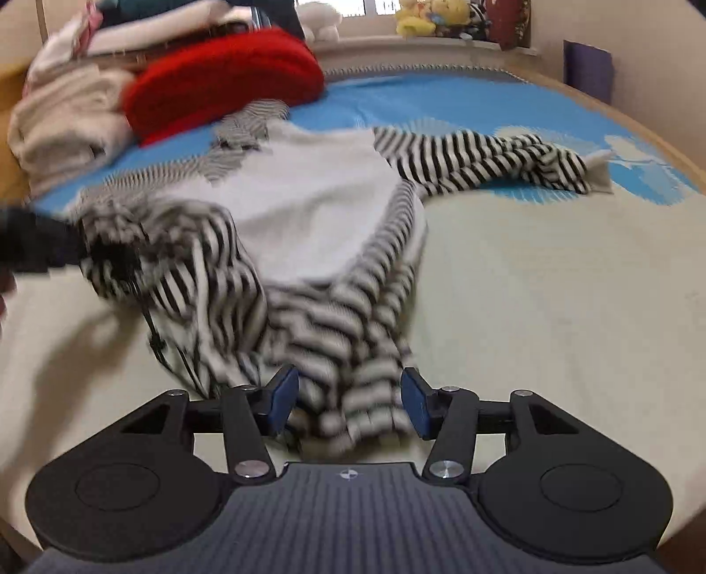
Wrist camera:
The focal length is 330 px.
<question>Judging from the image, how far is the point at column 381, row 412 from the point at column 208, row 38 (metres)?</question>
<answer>1.083 metres</answer>
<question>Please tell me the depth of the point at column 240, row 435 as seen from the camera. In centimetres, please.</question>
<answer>6.9 centimetres</answer>
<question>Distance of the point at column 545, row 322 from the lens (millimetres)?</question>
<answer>223 millimetres</answer>
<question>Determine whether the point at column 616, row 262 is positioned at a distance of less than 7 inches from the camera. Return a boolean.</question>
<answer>false</answer>
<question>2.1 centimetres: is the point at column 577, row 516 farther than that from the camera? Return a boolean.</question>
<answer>true</answer>
